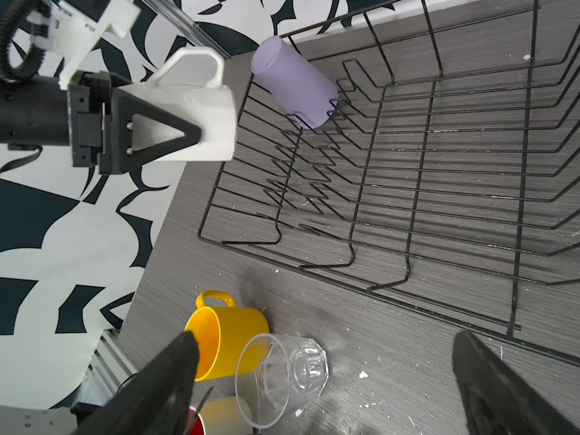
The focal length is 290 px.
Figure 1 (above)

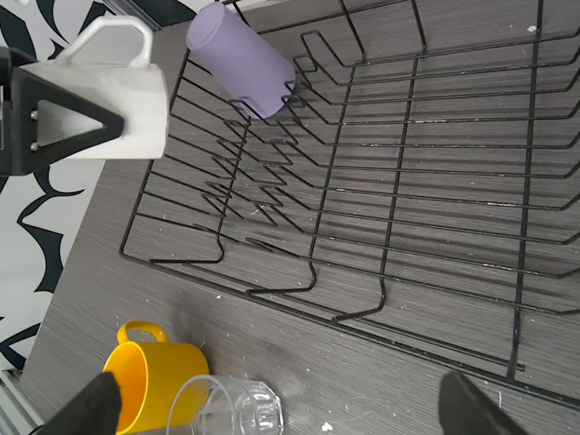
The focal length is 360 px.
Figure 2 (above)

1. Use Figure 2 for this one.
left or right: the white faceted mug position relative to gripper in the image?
left
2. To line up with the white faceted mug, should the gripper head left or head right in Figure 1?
left
